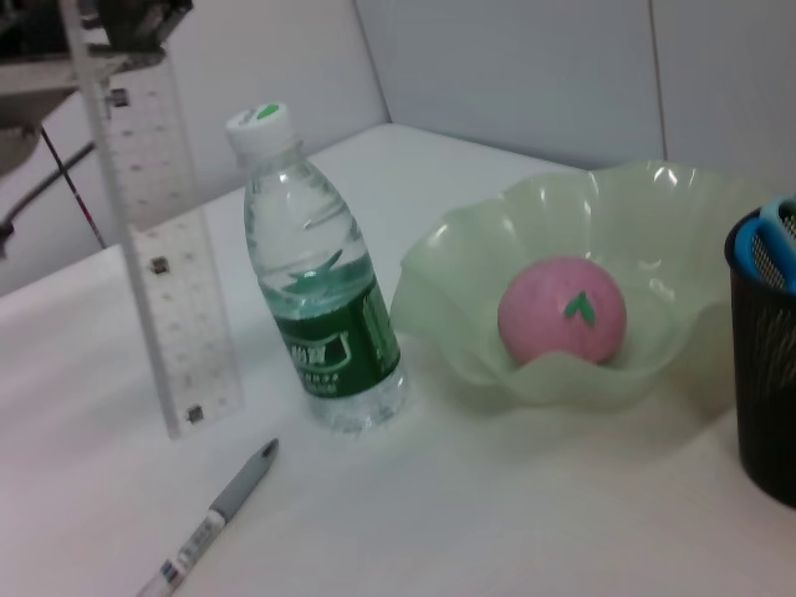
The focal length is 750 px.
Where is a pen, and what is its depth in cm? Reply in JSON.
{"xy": [212, 521], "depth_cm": 38.2}
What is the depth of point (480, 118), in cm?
74.5
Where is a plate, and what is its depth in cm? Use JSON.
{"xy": [462, 287], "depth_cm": 47.5}
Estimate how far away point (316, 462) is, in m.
0.413
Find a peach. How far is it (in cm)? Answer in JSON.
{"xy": [564, 309], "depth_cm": 38.6}
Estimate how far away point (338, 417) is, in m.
0.419
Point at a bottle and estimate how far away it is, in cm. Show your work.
Pixel: (317, 287)
Endpoints: (259, 106), (367, 428)
Span in the image = sqrt((367 - 259)^2 + (428 - 106)^2) = 340 px
Real span: about 18.2 cm
Distance = focal length * real span / span in the image = 750 * 18.2 / 340 = 40.1 cm
